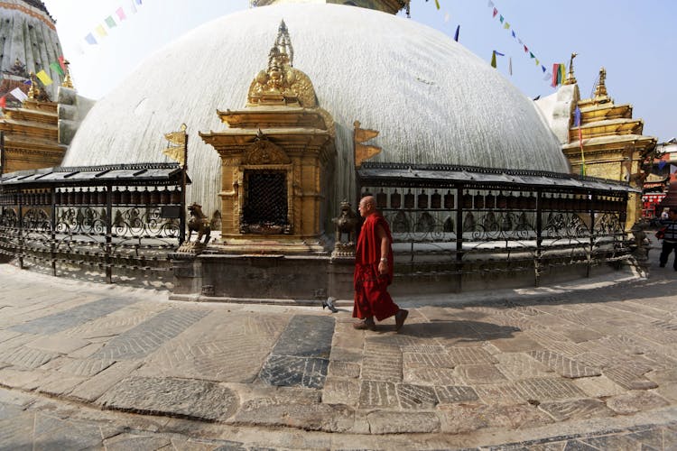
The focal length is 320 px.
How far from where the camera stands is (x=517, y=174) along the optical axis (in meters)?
7.12

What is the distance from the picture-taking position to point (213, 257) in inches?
213

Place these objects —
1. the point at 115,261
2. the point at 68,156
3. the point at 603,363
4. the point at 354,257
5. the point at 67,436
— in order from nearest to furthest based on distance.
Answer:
1. the point at 67,436
2. the point at 603,363
3. the point at 354,257
4. the point at 115,261
5. the point at 68,156

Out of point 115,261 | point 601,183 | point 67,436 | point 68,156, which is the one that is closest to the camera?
point 67,436

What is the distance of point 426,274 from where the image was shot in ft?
19.7

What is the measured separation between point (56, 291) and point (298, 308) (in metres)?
4.69

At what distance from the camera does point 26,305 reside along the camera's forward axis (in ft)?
17.2

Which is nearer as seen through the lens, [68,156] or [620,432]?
[620,432]

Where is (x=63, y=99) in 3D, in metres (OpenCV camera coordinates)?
(-10.70, -4.90, 12.55)

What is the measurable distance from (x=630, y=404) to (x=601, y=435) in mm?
667

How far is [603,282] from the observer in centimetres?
725

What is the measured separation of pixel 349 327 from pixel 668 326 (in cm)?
460

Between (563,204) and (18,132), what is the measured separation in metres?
17.8

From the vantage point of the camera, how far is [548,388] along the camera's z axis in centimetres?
300

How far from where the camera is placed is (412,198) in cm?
648

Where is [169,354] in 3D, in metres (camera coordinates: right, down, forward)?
(-1.86, 1.41, 3.54)

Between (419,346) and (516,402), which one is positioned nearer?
(516,402)

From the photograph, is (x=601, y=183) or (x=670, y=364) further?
(x=601, y=183)

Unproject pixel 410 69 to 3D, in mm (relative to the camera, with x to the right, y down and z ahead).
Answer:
(2328, -5082, 10461)

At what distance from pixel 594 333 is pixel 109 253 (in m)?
8.31

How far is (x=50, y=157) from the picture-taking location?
12.1 metres

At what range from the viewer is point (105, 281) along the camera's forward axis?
6.54 metres

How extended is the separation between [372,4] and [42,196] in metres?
16.9
